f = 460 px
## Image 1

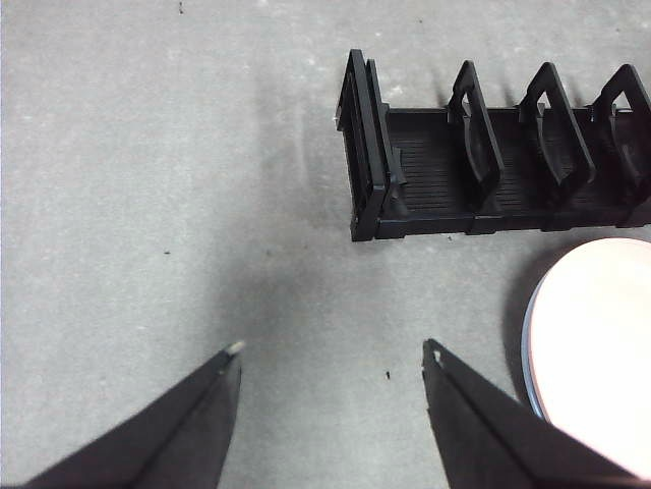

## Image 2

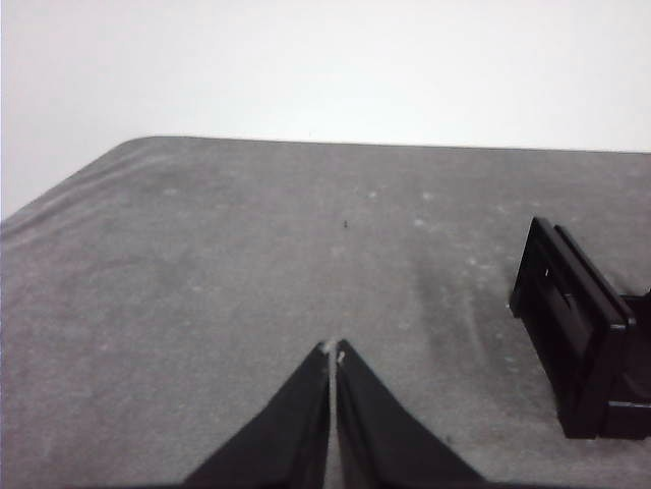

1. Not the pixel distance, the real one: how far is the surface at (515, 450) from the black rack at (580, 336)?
approximately 7.2 centimeters
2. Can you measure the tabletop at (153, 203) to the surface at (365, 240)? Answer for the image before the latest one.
approximately 16.6 centimeters
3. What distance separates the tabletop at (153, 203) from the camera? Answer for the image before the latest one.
approximately 35.5 centimeters
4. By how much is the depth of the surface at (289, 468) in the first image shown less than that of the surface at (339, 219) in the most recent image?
20.0 centimeters
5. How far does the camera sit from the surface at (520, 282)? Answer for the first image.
approximately 36.7 centimeters
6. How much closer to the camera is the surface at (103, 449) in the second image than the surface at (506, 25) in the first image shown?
24.0 centimeters
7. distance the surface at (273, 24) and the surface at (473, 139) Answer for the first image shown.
approximately 22.5 centimeters
